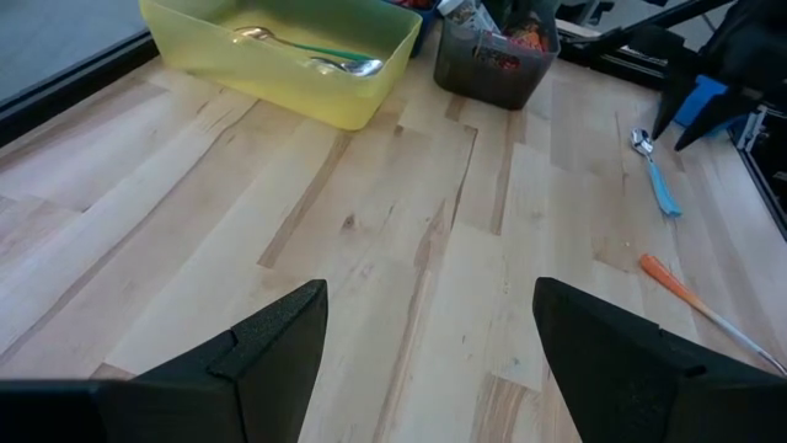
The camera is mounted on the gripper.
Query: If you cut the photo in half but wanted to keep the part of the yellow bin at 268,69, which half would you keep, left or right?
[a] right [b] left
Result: b
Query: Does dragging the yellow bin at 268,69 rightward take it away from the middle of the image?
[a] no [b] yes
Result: a
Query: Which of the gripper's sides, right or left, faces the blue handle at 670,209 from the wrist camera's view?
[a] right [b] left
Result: a
